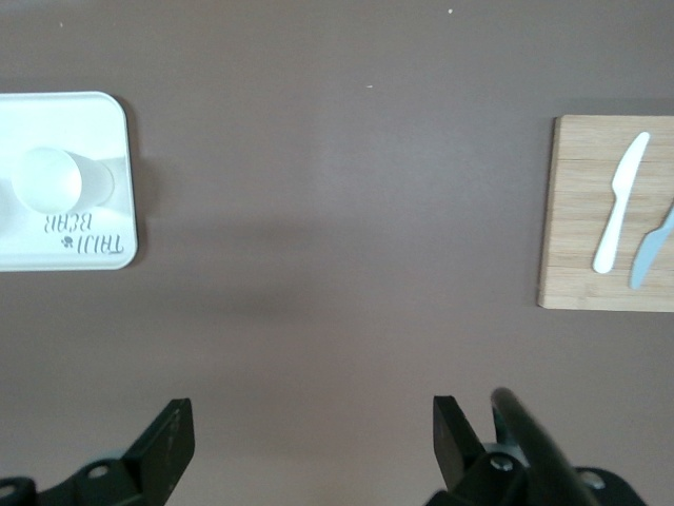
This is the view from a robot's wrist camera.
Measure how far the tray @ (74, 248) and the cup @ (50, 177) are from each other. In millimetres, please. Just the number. 102
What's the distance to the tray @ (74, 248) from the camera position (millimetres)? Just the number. 530
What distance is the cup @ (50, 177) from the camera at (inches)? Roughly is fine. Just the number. 18
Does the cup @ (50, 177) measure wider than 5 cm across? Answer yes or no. Yes
